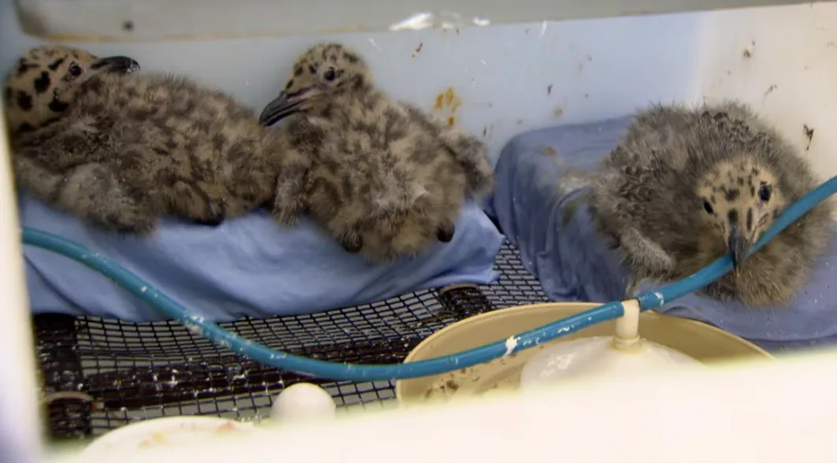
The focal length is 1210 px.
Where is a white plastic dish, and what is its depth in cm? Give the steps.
Location: (162, 435)
Edge pixels: (82, 451), (251, 423)
Apparent size = sqrt((251 - 82)**2 + (451 - 423)**2) = 171 px
Physical size ~ 8.6 cm
Depth = focal length * physical size / apparent size = 1210 * 8.6 / 171 = 60.9 cm
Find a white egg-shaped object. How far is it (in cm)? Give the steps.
Location: (302, 404)
Edge pixels: (271, 407), (333, 400)
Apparent size = sqrt((333 - 271)**2 + (407 - 400)**2) = 62 px
Physical size ~ 3.5 cm
Depth = focal length * physical size / apparent size = 1210 * 3.5 / 62 = 68.3 cm
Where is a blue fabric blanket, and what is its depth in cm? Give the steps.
Location: (242, 268)
Edge pixels: (28, 268), (490, 264)
Apparent size = sqrt((490 - 28)**2 + (268 - 264)**2) = 462 px
Physical size ~ 36.9 cm
Depth = focal length * physical size / apparent size = 1210 * 36.9 / 462 = 96.6 cm
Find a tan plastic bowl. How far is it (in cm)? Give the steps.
Location: (539, 316)
Edge pixels: (405, 359), (767, 353)
Apparent size = sqrt((767 - 405)**2 + (359 - 353)**2) = 362 px
Physical size ~ 25.0 cm
Depth = focal length * physical size / apparent size = 1210 * 25.0 / 362 = 83.6 cm
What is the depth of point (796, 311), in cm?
89.6
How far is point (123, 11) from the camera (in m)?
0.60
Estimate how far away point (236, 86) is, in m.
1.06
